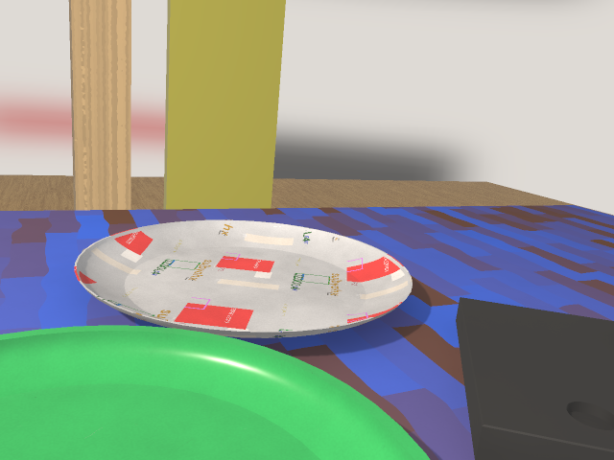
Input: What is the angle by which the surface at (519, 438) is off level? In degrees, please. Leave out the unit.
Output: 88
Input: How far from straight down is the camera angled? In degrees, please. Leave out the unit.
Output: 75
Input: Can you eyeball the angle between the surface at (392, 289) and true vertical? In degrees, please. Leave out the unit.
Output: 63
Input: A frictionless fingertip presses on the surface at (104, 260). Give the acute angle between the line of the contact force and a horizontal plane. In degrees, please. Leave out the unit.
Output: 62
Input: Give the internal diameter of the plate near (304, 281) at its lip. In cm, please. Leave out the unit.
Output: 18.5
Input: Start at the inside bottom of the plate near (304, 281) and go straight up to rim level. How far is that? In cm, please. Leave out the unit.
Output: 1.3
